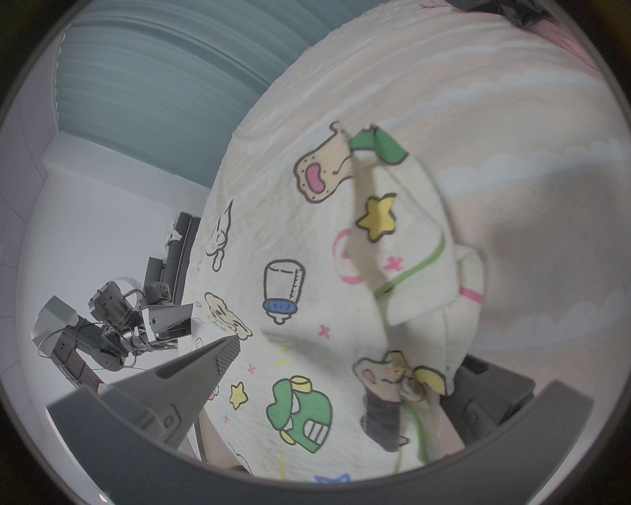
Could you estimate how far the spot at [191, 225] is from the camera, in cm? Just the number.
183.9
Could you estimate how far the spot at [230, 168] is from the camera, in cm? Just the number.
52.3
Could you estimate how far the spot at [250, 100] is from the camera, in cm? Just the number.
103.6
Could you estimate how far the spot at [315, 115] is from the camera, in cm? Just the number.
19.8
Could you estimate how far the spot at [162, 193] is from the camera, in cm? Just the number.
157.8
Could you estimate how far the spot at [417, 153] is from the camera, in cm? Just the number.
8.8
